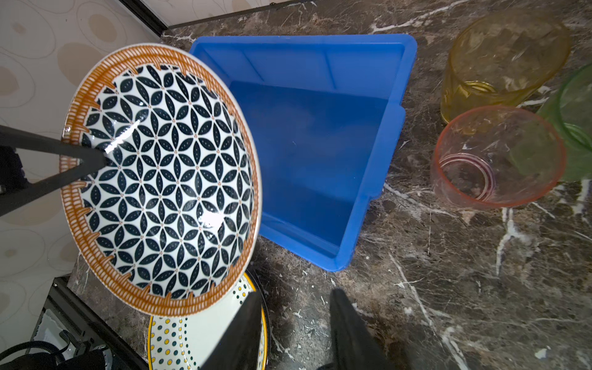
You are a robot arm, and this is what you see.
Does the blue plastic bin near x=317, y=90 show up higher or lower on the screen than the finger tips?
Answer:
Higher.
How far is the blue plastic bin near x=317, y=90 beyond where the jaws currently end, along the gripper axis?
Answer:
0.321 m.
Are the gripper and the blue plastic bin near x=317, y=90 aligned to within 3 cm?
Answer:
No.
